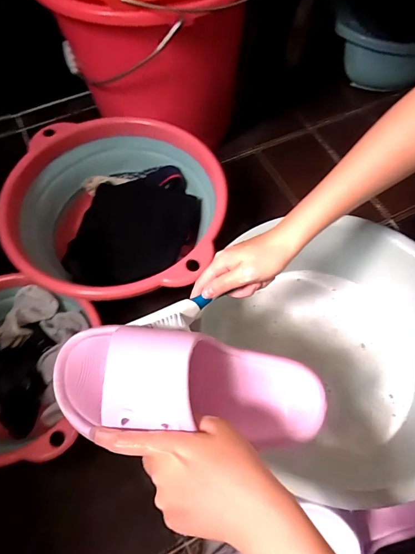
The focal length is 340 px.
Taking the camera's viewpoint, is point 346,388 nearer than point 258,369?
No

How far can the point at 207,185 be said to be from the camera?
0.648 meters

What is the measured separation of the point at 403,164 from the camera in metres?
0.325

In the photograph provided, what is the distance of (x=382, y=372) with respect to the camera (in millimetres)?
537

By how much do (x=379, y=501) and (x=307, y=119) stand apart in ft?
2.906

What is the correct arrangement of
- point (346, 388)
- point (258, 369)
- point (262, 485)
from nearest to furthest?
point (262, 485) < point (258, 369) < point (346, 388)

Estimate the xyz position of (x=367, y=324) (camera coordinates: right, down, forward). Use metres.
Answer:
(0.273, 0.082, 0.569)

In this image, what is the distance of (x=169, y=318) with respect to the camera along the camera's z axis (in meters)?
0.368

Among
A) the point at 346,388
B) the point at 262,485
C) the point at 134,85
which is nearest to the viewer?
the point at 262,485

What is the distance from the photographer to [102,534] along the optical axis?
61.5 cm

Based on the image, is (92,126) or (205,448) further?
(92,126)

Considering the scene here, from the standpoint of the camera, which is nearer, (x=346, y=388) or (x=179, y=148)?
(x=346, y=388)

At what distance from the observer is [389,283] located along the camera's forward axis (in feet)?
1.936

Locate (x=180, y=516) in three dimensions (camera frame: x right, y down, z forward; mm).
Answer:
(-19, 172, 239)

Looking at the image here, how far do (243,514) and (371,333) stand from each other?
42.4 centimetres

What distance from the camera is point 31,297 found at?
0.557 metres

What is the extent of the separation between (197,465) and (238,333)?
1.103 ft

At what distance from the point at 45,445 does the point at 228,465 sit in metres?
0.304

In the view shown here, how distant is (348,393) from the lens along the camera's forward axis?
532 millimetres

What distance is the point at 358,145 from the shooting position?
1.115 ft

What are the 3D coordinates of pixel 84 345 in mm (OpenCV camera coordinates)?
(-115, 66, 330)

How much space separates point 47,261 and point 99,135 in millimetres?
256

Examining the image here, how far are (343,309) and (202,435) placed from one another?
41.4 cm
